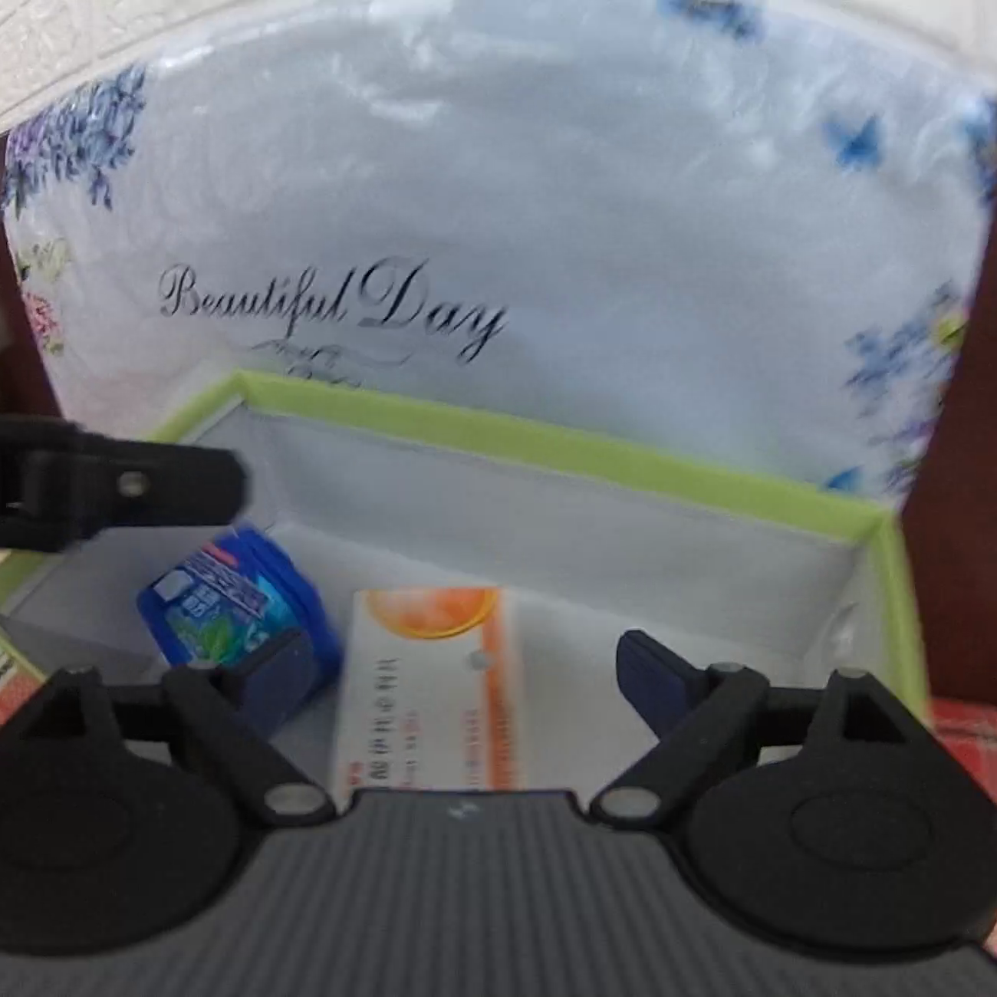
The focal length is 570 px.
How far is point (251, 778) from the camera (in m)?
0.059
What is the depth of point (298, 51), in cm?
14.7
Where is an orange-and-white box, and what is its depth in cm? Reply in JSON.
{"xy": [432, 679], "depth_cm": 19.8}
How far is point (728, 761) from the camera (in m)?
0.066
